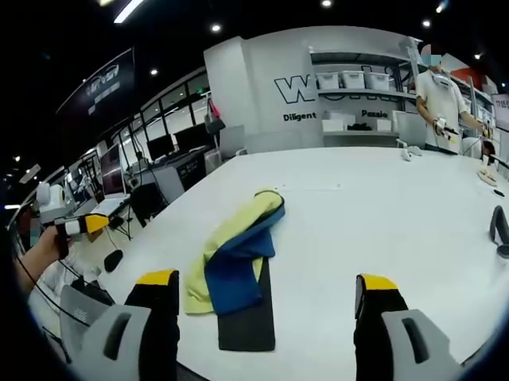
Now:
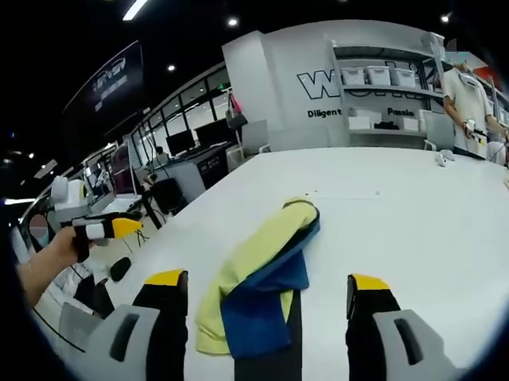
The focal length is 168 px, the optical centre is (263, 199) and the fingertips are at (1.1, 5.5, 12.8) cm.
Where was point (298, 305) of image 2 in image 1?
[267, 270]
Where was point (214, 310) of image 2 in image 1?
[199, 274]
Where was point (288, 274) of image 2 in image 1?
[257, 244]
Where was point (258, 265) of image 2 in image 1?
[233, 235]
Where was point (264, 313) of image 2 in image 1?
[239, 275]
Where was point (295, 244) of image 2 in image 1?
[261, 221]
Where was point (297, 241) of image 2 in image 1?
[263, 219]
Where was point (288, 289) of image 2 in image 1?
[258, 256]
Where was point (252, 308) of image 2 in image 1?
[230, 271]
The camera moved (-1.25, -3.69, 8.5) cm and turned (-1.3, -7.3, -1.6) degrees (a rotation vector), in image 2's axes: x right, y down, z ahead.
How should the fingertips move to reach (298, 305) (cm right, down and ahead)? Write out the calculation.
In image 1: (267, 270)
Lens distortion: too large to triangulate
Depth ≈ 22.2 cm
Right of the camera ≈ 5.5 cm
Down from the camera ≈ 16.8 cm
From the fingertips = (right, down, depth) − fingertips = (5.5, 16.8, 22.2) − (1.1, 5.5, 12.8) = (4.4, 11.3, 9.4) cm
Would the fingertips close on that exact spot? no
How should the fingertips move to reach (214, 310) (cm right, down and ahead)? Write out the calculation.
In image 1: (199, 274)
Lens distortion: too large to triangulate
Depth ≈ 20.7 cm
Right of the camera ≈ -7.5 cm
Down from the camera ≈ 17.0 cm
From the fingertips = (right, down, depth) − fingertips = (-7.5, 17.0, 20.7) − (1.1, 5.5, 12.8) = (-8.6, 11.5, 7.9) cm
Would the fingertips close on that exact spot? no
